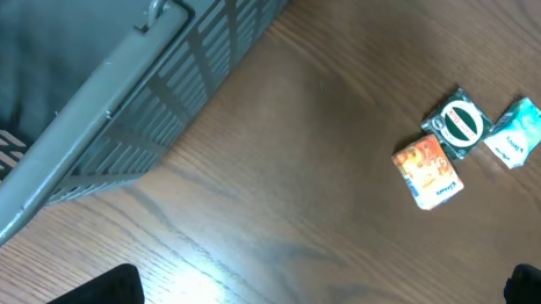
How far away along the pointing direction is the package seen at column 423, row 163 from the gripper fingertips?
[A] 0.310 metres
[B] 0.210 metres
[A]

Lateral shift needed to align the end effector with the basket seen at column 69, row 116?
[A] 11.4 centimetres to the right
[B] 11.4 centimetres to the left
[B]

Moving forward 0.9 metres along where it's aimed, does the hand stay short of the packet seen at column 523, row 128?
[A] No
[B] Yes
[A]

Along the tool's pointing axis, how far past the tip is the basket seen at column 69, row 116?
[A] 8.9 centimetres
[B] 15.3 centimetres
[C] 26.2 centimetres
[A]

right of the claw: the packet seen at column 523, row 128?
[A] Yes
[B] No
[A]

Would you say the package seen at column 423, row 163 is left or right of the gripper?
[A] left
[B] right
[B]

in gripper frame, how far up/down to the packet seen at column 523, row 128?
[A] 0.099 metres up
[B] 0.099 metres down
[B]

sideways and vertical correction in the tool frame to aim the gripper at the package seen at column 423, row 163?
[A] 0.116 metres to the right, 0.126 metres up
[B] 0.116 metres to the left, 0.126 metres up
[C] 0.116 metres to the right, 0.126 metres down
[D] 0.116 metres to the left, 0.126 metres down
[C]

